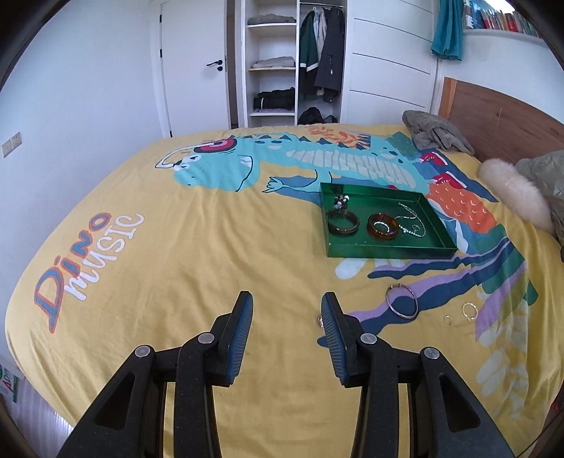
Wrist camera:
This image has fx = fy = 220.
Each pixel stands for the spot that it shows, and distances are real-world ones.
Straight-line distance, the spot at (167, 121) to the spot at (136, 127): 43.1 cm.
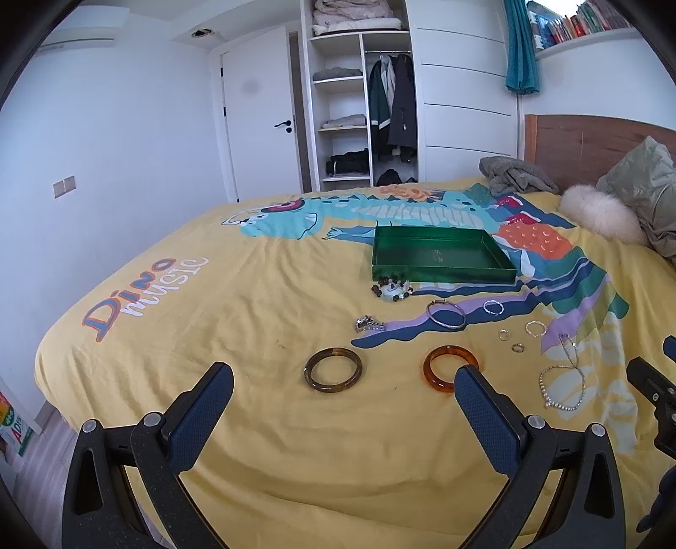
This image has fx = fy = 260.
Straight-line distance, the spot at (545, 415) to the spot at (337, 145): 226.2 cm.
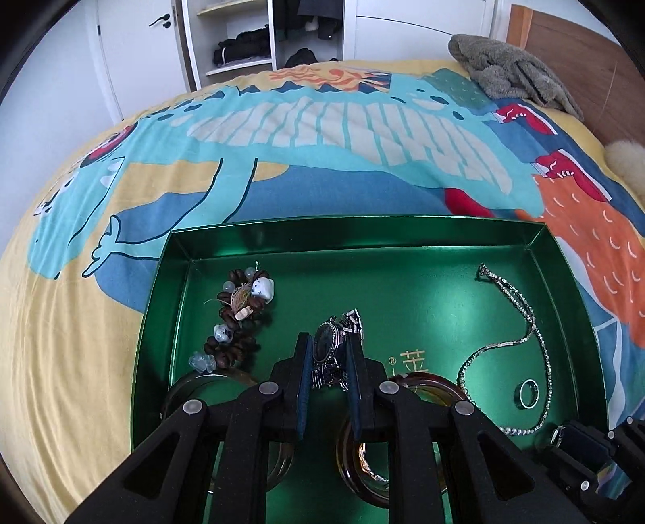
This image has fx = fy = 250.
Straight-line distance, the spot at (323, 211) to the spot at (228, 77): 135.5 cm.
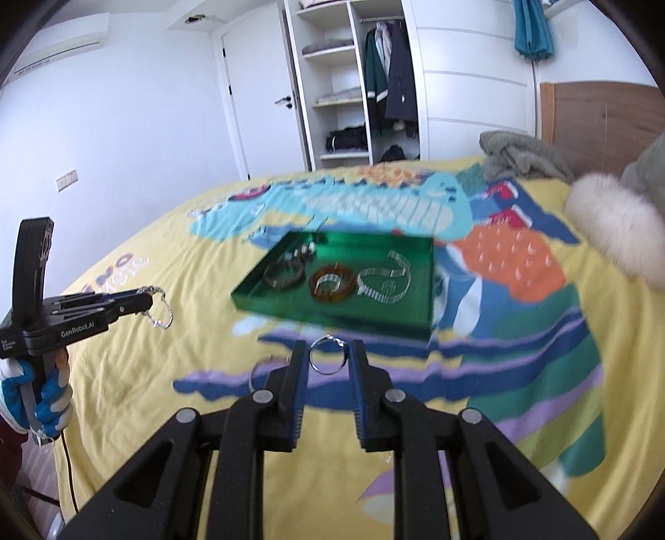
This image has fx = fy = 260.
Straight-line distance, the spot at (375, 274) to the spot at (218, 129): 254.0 cm.
